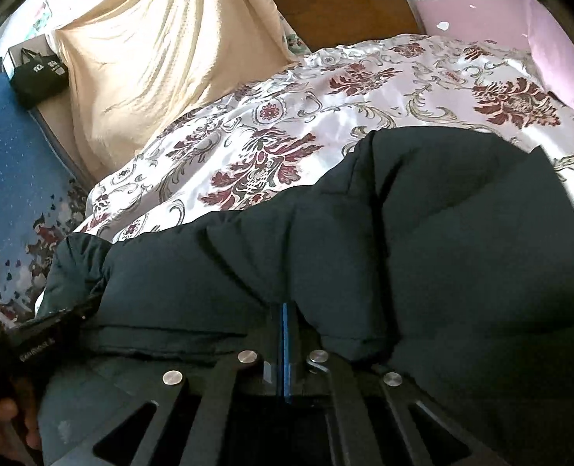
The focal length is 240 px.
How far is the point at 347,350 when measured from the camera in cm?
8.6

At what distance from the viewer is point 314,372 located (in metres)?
0.07

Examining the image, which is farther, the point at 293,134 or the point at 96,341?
the point at 293,134

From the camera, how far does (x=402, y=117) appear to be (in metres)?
0.24

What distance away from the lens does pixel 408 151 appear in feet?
0.39

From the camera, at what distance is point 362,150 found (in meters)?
0.14

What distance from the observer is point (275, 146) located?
0.942 feet

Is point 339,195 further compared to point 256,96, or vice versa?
point 256,96

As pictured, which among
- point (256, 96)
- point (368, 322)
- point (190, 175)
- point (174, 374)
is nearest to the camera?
point (174, 374)

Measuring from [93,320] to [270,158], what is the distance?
247mm

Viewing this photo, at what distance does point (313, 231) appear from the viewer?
0.11 meters

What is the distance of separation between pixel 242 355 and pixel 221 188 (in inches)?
9.27

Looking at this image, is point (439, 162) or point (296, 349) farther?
point (439, 162)

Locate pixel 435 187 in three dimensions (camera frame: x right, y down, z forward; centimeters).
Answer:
(7.2, -2.3, 10.0)

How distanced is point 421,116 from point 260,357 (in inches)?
11.60

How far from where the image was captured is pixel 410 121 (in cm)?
22.9

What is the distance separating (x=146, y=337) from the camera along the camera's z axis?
117 millimetres

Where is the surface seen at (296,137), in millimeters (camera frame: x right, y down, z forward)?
(13, -120, 285)

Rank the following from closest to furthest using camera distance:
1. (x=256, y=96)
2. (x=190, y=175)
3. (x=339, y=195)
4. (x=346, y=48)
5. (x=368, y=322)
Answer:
1. (x=368, y=322)
2. (x=339, y=195)
3. (x=190, y=175)
4. (x=256, y=96)
5. (x=346, y=48)

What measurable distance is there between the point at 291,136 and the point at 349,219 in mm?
219

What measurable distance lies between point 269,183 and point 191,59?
922 millimetres

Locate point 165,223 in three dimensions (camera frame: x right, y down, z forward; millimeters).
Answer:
(-148, -13, 267)

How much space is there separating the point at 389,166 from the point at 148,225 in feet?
0.93
